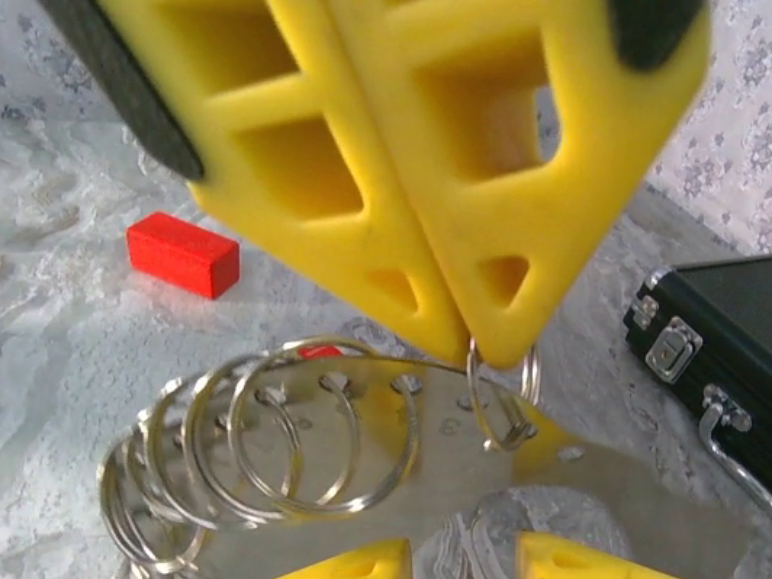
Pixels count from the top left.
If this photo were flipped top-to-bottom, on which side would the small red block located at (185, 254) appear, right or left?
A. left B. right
A

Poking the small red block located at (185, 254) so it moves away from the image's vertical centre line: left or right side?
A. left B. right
B

